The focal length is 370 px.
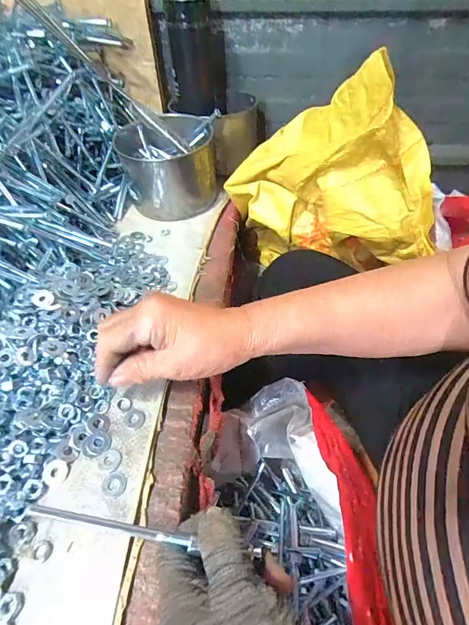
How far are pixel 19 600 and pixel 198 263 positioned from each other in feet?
1.118

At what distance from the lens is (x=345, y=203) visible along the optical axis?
1.396ft

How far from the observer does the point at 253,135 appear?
0.559 metres

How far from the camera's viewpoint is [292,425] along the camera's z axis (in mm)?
439

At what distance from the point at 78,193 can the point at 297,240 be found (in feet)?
1.011

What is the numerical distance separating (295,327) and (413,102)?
0.511m

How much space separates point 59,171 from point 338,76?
1.424 feet

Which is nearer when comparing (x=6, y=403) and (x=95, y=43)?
(x=6, y=403)

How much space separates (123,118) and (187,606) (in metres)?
0.587

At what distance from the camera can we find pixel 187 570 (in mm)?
219

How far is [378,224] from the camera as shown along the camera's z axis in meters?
0.416

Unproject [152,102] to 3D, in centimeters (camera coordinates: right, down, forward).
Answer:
(-13.2, -33.7, 59.0)

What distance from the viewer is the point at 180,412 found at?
33.0cm

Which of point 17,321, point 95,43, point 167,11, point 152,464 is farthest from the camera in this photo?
point 95,43

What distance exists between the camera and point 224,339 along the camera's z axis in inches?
11.35

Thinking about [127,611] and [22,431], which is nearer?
[127,611]

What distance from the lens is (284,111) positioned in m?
0.614

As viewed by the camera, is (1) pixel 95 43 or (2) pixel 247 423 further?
(1) pixel 95 43

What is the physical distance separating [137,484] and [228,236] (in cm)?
32.9

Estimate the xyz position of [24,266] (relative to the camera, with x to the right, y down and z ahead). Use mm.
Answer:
(-243, -53, 426)

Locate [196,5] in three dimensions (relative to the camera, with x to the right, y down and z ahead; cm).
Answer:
(-5.1, -41.3, 49.6)

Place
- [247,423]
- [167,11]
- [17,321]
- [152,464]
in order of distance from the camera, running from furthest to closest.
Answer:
1. [167,11]
2. [247,423]
3. [17,321]
4. [152,464]

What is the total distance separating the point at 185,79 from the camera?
1.739 ft
